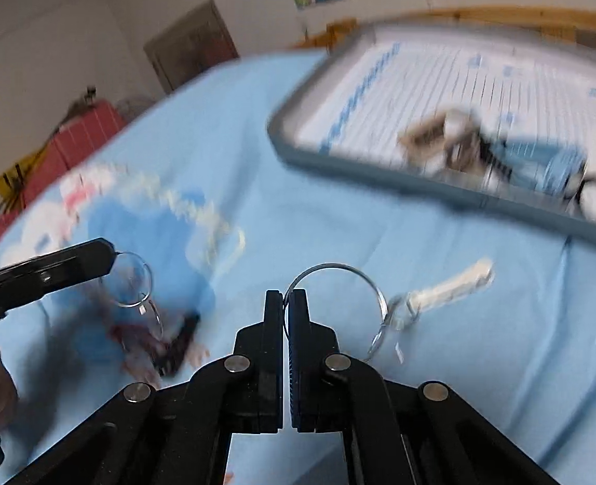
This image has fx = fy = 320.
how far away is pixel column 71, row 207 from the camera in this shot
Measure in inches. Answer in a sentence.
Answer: The camera is separated from pixel column 71, row 207 by 13.3 in.
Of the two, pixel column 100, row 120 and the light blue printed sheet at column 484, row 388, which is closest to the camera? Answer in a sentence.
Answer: Of the two, pixel column 100, row 120 and the light blue printed sheet at column 484, row 388, the one nearest the camera is the light blue printed sheet at column 484, row 388.
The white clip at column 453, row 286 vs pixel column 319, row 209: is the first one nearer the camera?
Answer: yes
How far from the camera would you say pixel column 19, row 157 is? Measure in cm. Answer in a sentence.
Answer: The depth of pixel column 19, row 157 is 144.6 cm.
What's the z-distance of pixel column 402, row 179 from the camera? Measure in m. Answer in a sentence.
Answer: From where the picture was taken, pixel column 402, row 179 is about 0.213 m away.
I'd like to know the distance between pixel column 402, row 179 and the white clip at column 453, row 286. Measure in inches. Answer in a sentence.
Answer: A string stretched from pixel column 402, row 179 to the white clip at column 453, row 286 would measure 3.3 in.
